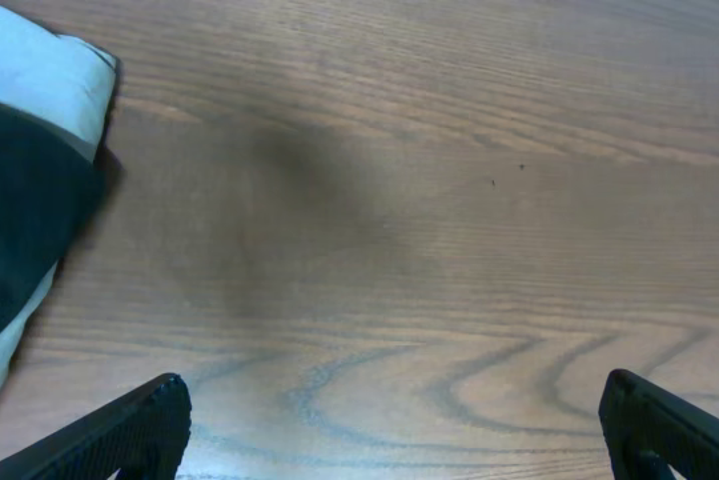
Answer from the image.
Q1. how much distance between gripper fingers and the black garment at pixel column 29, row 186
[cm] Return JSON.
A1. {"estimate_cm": 25.4}

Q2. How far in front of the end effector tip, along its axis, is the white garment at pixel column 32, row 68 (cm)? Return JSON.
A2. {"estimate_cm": 22.7}

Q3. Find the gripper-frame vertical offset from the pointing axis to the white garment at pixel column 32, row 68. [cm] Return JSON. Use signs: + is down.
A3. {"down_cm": -5.0}

